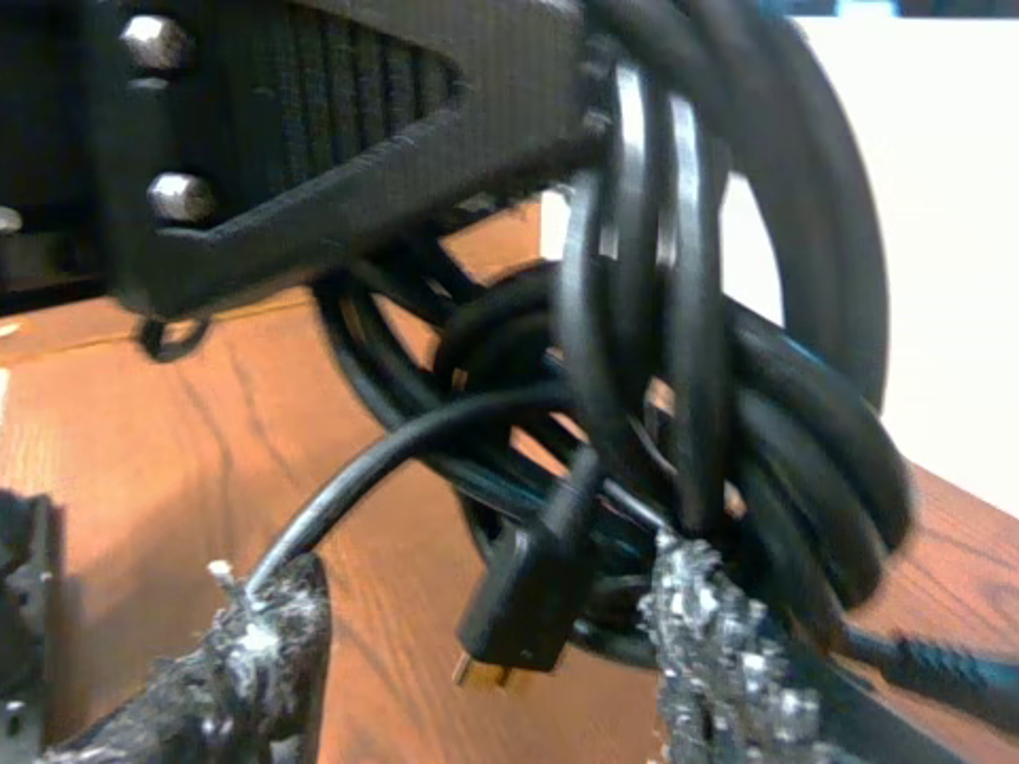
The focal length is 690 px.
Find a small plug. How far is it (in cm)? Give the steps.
Position in the image: (531, 593)
Opposite edges: (494, 552), (587, 594)
Size in the image = sqrt((587 - 494)**2 + (594 - 552)**2) = 102 px
Physical size ~ 1.4 cm
Depth = focal length * physical size / size in the image = 690 * 1.4 / 102 = 9.5 cm
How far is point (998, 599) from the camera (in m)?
0.514
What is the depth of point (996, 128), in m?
0.546
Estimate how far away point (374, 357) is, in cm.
11.4
